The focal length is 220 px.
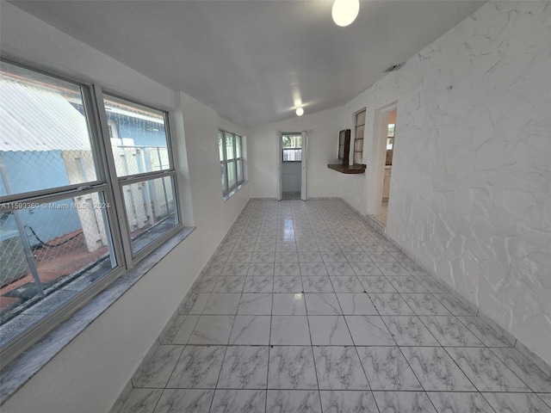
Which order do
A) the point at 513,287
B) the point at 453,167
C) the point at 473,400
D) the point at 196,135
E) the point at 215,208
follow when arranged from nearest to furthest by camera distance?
the point at 473,400 < the point at 513,287 < the point at 453,167 < the point at 196,135 < the point at 215,208

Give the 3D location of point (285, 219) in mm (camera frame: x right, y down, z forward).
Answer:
(212, 285, 4773)

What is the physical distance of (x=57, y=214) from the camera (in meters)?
1.15

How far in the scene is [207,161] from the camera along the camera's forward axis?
287 centimetres

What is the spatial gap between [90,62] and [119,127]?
457 mm

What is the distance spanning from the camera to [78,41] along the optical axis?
3.78 feet

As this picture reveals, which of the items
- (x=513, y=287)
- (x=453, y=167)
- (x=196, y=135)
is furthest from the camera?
(x=196, y=135)

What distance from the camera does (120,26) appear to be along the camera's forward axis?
3.54 feet

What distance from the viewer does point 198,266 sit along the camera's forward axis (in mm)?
2559

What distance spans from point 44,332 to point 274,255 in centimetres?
236

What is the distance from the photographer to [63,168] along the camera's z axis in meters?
1.18

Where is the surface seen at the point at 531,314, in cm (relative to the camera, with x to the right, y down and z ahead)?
(173, 73, 151)

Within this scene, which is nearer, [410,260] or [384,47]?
[384,47]

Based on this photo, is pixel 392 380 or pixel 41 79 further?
pixel 392 380

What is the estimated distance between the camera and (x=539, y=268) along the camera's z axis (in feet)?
4.75

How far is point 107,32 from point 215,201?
89.1 inches

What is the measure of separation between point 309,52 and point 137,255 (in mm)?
2191

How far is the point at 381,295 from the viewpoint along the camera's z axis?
224 cm

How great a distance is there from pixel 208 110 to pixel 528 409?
147 inches

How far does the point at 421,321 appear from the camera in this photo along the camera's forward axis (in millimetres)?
1892

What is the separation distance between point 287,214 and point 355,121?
266cm

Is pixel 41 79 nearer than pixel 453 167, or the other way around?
pixel 41 79

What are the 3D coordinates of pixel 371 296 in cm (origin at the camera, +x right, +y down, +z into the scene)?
(96, 90, 223)
